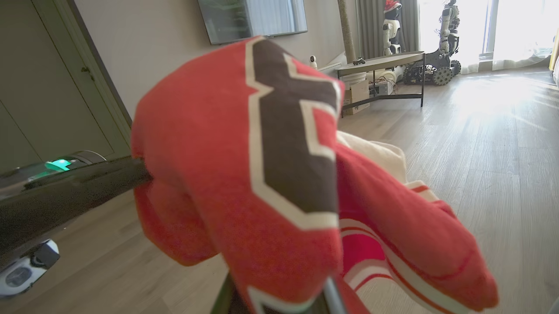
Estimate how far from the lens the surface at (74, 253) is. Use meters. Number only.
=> 1.149
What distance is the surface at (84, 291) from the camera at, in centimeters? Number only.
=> 87.8
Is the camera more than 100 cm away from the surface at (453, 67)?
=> Yes.
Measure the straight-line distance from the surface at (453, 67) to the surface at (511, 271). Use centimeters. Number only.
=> 285.5
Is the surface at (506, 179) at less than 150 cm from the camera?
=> Yes.
